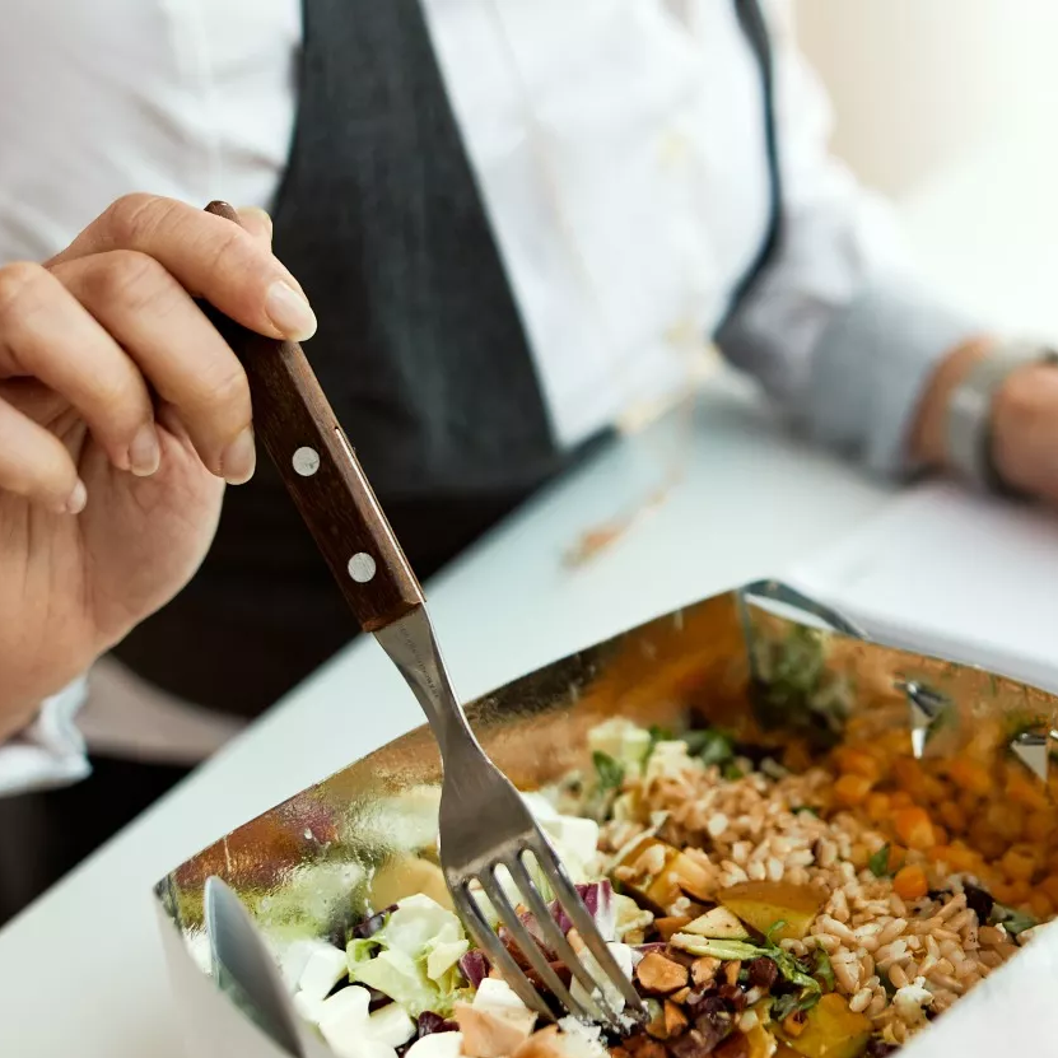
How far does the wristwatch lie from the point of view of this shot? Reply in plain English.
From the lens, the wristwatch is about 0.716 metres away.

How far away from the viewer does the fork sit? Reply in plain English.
The distance between the lens and the fork is 0.449 metres.

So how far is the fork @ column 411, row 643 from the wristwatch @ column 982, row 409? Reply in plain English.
A straight line from the fork @ column 411, row 643 to the wristwatch @ column 982, row 409 would be 0.330 metres long.

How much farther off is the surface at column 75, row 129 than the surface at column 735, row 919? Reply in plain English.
The additional distance from the camera to the surface at column 75, row 129, beyond the surface at column 735, row 919, is 0.110 metres.

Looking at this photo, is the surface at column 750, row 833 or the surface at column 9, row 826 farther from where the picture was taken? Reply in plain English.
From the camera's viewpoint, the farther of the surface at column 750, row 833 and the surface at column 9, row 826 is the surface at column 9, row 826.

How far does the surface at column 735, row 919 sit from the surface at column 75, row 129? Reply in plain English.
The straight-line distance between the surface at column 75, row 129 and the surface at column 735, row 919 is 0.303 metres.

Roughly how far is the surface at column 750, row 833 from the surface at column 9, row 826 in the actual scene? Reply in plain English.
The vector from the surface at column 750, row 833 to the surface at column 9, row 826 has a length of 0.352 metres.

